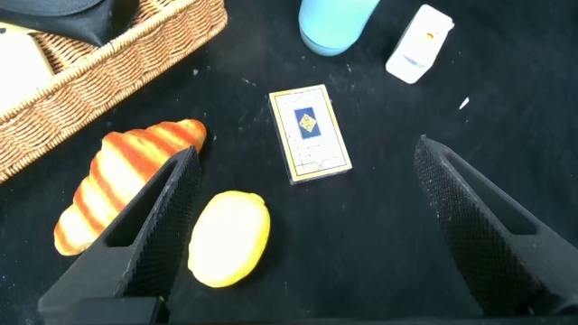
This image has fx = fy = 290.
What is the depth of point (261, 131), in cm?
30.9
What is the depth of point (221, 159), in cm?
29.3
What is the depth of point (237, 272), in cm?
22.0
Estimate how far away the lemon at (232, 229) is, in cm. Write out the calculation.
True size ~ 7.7 cm
Opposite edges: (206, 284), (251, 193)
Size in the image = sqrt((251 - 206)**2 + (284 - 193)**2) = 102 px
Depth = focal length * true size / size in the image = 290 * 7.7 / 102 = 21.9 cm
